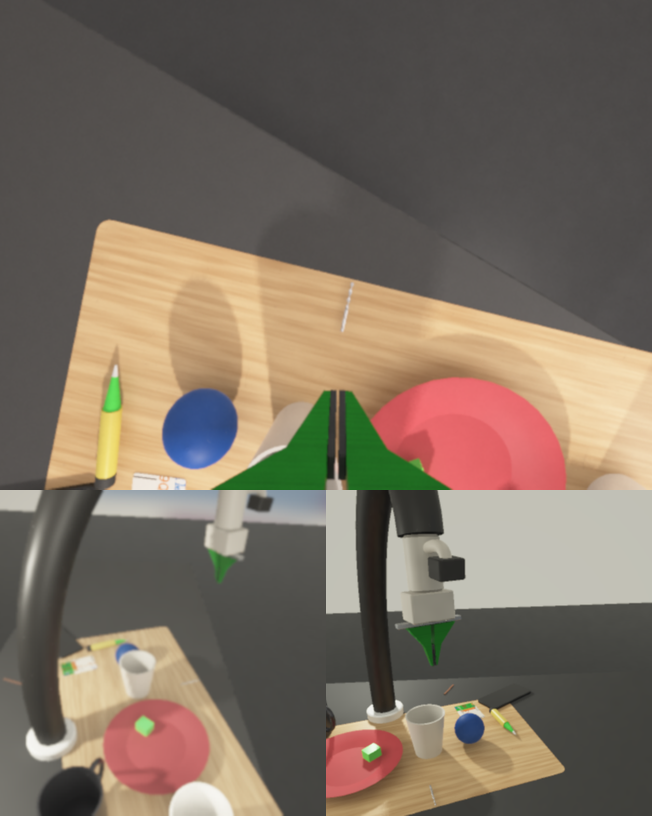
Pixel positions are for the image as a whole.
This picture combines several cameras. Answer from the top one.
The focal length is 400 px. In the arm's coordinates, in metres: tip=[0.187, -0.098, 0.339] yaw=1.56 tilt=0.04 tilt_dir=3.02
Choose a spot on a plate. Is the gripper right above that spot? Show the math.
Plate: at (473, 436)
Where the gripper would land: (338, 266)
Error right in the image ≈ 0.137 m
Error up in the image ≈ -0.168 m
Image right, in the arm's axes = (cos(yaw), sin(yaw)) = (cos(1.56), sin(1.56)) = (0.011, 1.000)
Image up, in the arm's axes = (-sin(yaw), cos(yaw)) = (-1.000, 0.011)
Move = error right × image right + error up × image up = 0.137 × (0.011, 1.000) + (-0.168) × (-1.000, 0.011) = (0.170, 0.135) m
Goal = tip + move = (0.187, -0.098) + (0.170, 0.135) = (0.357, 0.037) m
Distance to move = √(0.170² + 0.135²) = 0.217 m
Lined up (within 0.02 m)? 0.217 ≥ 0.02, so no
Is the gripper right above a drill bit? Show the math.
Drill bit: at (347, 308)
Where the gripper would land: (338, 266)
Error right in the image ≈ 0.009 m
Error up in the image ≈ -0.041 m
Image right, in the arm's axes = (cos(yaw), sin(yaw)) = (cos(1.56), sin(1.56)) = (0.011, 1.000)
Image up, in the arm's axes = (-sin(yaw), cos(yaw)) = (-1.000, 0.011)
Move = error right × image right + error up × image up = 0.009 × (0.011, 1.000) + (-0.041) × (-1.000, 0.011) = (0.041, 0.009) m
Goal = tip + move = (0.187, -0.098) + (0.041, 0.009) = (0.228, -0.089) m
Distance to move = √(0.041² + 0.009²) = 0.042 m
Lined up (within 0.02 m)? 0.042 ≥ 0.02, so no
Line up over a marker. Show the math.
Marker: at (109, 436)
Where the gripper would land: (338, 266)
Error right in the image ≈ -0.219 m
Error up in the image ≈ -0.166 m
Image right, in the arm's axes = (cos(yaw), sin(yaw)) = (cos(1.56), sin(1.56)) = (0.011, 1.000)
Image up, in the arm's axes = (-sin(yaw), cos(yaw)) = (-1.000, 0.011)
Move = error right × image right + error up × image up = -0.219 × (0.011, 1.000) + (-0.166) × (-1.000, 0.011) = (0.164, -0.221) m
Goal = tip + move = (0.187, -0.098) + (0.164, -0.221) = (0.351, -0.319) m
Distance to move = √(0.164² + (-0.221)²) = 0.275 m
Lined up to begin with (within 0.02 m)? 0.275 ≥ 0.02, so no
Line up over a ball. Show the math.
Ball: at (200, 428)
Where the gripper would land: (338, 266)
Error right in the image ≈ -0.116 m
Error up in the image ≈ -0.130 m
Image right, in the arm's axes = (cos(yaw), sin(yaw)) = (cos(1.56), sin(1.56)) = (0.011, 1.000)
Image up, in the arm's axes = (-sin(yaw), cos(yaw)) = (-1.000, 0.011)
Move = error right × image right + error up × image up = -0.116 × (0.011, 1.000) + (-0.130) × (-1.000, 0.011) = (0.129, -0.117) m
Goal = tip + move = (0.187, -0.098) + (0.129, -0.117) = (0.316, -0.215) m
Distance to move = √(0.129² + (-0.117)²) = 0.174 m
Lined up to begin with (within 0.02 m)? 0.174 ≥ 0.02, so no
